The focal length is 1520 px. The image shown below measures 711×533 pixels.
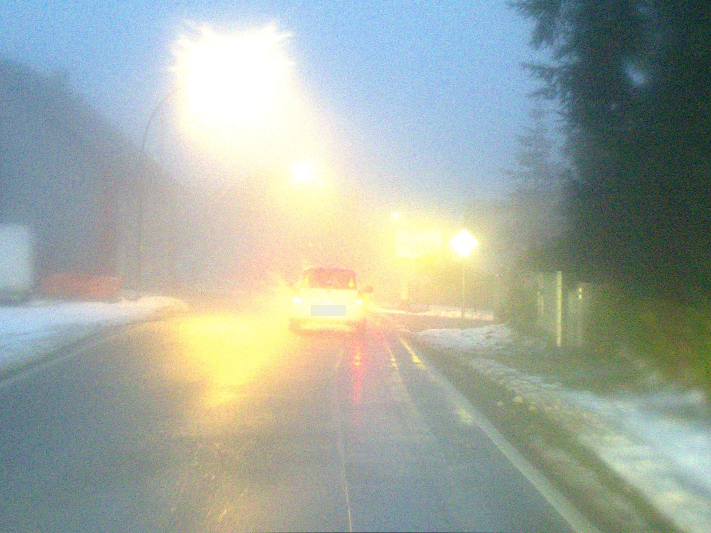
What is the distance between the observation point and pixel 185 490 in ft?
30.8

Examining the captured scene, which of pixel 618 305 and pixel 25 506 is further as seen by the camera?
pixel 618 305

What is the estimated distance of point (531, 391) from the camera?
16.4 meters

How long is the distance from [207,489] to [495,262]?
2294 centimetres

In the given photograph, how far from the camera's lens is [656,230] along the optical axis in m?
15.3

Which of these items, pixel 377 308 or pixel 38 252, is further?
pixel 38 252

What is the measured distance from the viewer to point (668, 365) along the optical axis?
51.3 feet

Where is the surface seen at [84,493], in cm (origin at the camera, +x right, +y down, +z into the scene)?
(-163, 135, 914)

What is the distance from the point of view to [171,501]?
8.89 m

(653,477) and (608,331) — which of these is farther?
(608,331)

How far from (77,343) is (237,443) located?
41.4ft

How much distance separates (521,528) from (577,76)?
12952 millimetres

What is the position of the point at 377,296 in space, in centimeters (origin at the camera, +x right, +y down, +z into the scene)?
(45, 59, 3063)

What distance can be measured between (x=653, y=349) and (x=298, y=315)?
14.5 m

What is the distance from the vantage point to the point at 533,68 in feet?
67.9

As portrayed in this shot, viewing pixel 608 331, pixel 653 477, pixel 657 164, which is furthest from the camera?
pixel 608 331

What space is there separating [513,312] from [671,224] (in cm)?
1734

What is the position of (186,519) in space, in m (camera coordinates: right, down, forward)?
(-0.92, 1.37, 8.31)

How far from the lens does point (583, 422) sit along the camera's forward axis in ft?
42.7

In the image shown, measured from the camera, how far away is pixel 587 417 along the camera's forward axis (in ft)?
43.8

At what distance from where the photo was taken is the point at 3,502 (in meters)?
8.81

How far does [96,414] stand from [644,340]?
6470mm

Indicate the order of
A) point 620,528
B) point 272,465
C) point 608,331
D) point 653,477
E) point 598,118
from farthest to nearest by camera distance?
point 598,118 → point 608,331 → point 272,465 → point 653,477 → point 620,528
